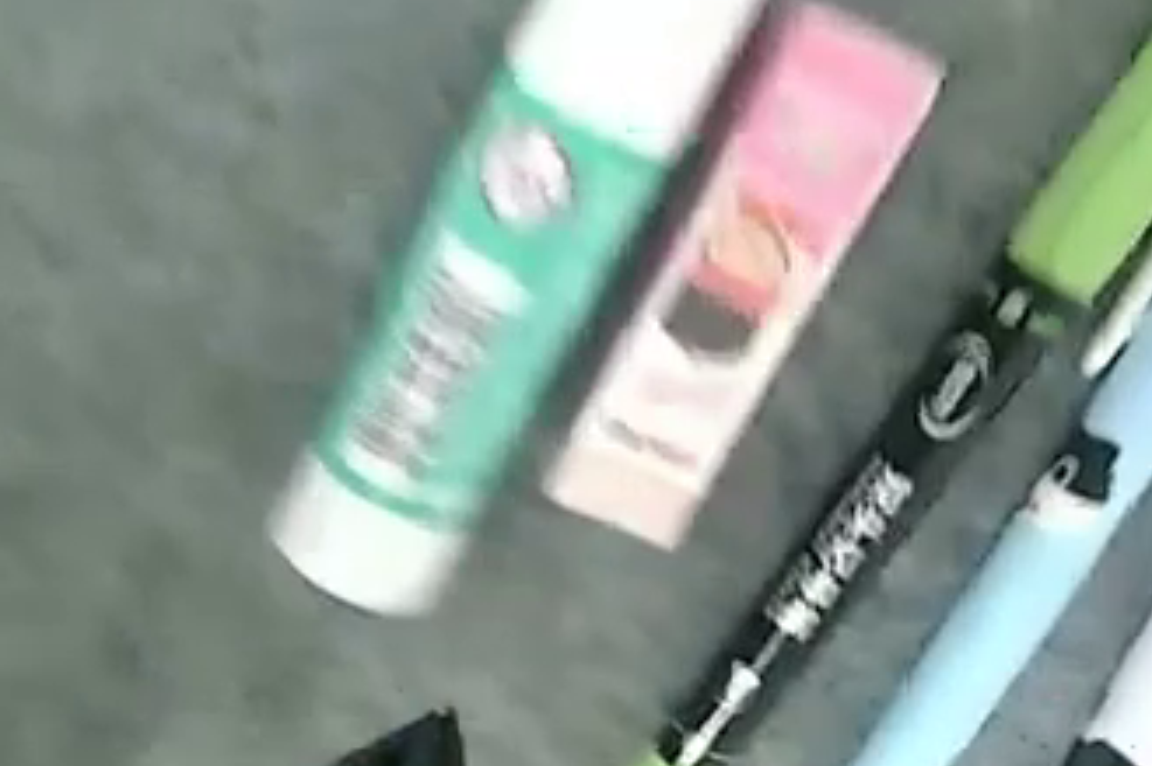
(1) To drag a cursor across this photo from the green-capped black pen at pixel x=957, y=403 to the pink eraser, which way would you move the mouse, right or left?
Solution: left
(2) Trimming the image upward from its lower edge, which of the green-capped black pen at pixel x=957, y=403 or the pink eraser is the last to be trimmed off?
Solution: the pink eraser
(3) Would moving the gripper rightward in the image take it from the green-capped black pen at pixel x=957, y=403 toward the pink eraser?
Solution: no
